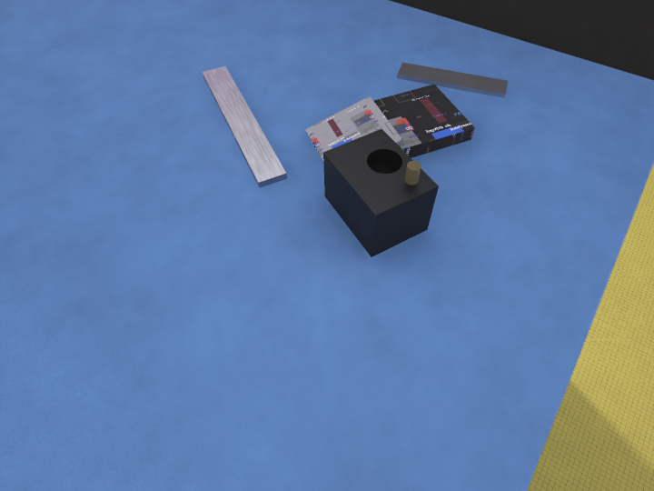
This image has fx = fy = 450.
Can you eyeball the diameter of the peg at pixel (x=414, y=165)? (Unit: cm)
around 1.1 cm
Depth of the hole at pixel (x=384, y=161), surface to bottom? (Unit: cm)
around 1.6 cm
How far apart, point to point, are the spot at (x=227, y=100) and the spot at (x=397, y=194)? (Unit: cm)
around 25.7 cm
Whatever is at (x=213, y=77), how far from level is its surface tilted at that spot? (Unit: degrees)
around 0°
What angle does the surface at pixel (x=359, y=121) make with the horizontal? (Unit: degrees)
around 15°
